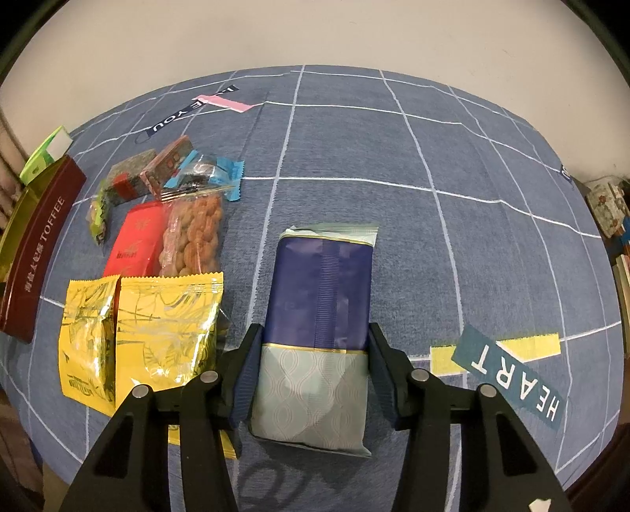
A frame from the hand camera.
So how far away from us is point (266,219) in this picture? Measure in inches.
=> 6.4 inches.
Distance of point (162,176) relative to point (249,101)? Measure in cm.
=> 17.2 centimetres.
